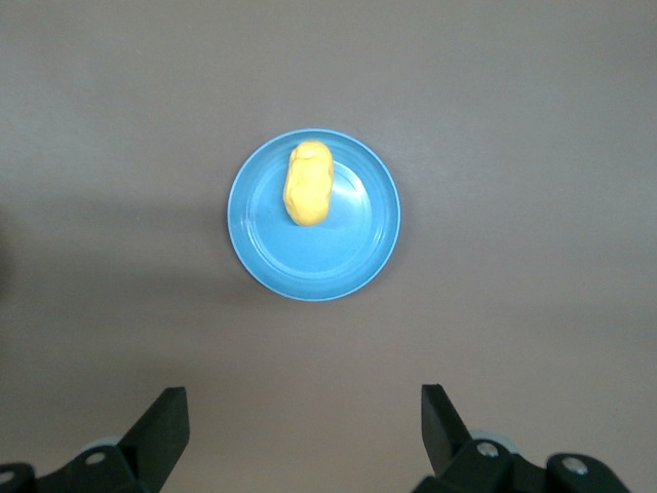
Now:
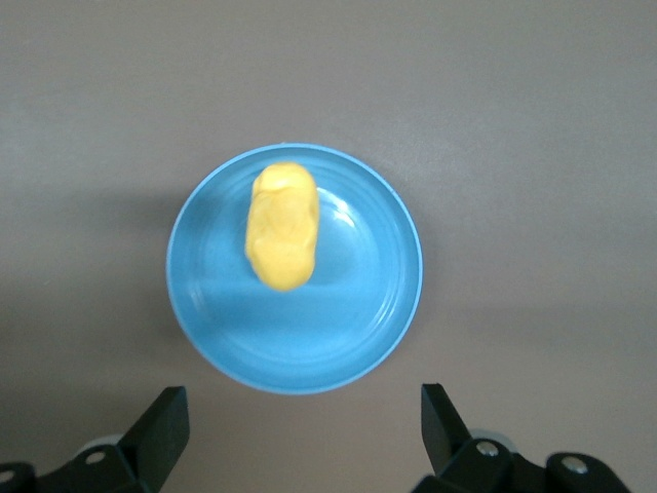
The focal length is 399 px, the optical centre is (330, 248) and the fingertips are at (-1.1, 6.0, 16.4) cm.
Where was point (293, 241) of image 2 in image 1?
[317, 191]
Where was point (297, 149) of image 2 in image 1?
[319, 132]
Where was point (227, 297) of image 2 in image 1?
[266, 231]
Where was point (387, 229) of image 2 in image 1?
[377, 191]
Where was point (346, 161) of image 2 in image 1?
[353, 143]
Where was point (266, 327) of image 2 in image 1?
[291, 254]
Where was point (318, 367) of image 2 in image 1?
[325, 286]
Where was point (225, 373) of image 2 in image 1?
[263, 282]
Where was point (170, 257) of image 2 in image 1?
[230, 202]
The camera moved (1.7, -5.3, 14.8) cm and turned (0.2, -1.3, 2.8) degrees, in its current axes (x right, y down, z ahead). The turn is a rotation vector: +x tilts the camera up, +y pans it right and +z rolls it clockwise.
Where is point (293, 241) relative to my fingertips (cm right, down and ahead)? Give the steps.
Match in image 1: (317, 191)
Lens distortion: small
Corrected for the turn = (317, 191) rotated by (-0.2, 1.3, -2.8) degrees = (323, 193)
Parallax in y = 193 - 241 = -48 px
Pixels from centre = 193 - 248 = -55 px
Depth = (focal length · move down - pixels from centre · move ahead) / parallax = (399 · (-5.3) - (-55) · 14.8) / (-48) = (-2114.7 - (-814)) / (-48) = -1300.7 / (-48) = 27.1 cm
Right of the camera = (x - centre x) · depth / focal length = (293 - 330) · 27.1 / 399 = -2.5 cm
Down from the camera = (y - centre y) · depth / focal length = (241 - 248) · 27.1 / 399 = -0.5 cm
Offset = (right, down, depth) - fingertips = (-2.5, -0.5, 27.1) - (-1.1, 6.0, 16.4) = (-1.4, -6.5, 10.7) cm
Between the fingers? no
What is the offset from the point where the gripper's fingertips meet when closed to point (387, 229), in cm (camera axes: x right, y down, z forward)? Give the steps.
Match in image 1: (377, 191)
Lens distortion: small
Corrected for the turn = (377, 191) rotated by (-0.2, 1.3, -2.8) degrees = (383, 190)
Parallax in y = 190 - 229 = -39 px
Pixels from centre = 190 - 248 = -58 px
Depth = (focal length · move down - pixels from centre · move ahead) / parallax = (399 · (-5.3) - (-58) · 14.8) / (-39) = (-2114.7 - (-858.4)) / (-39) = -1256.3 / (-39) = 32.2 cm
Right of the camera = (x - centre x) · depth / focal length = (387 - 330) · 32.2 / 399 = 4.6 cm
Down from the camera = (y - centre y) · depth / focal length = (229 - 248) · 32.2 / 399 = -1.5 cm
Offset = (right, down, depth) - fingertips = (4.6, -1.5, 32.2) - (-1.1, 6.0, 16.4) = (5.7, -7.5, 15.8) cm
Between the fingers? no
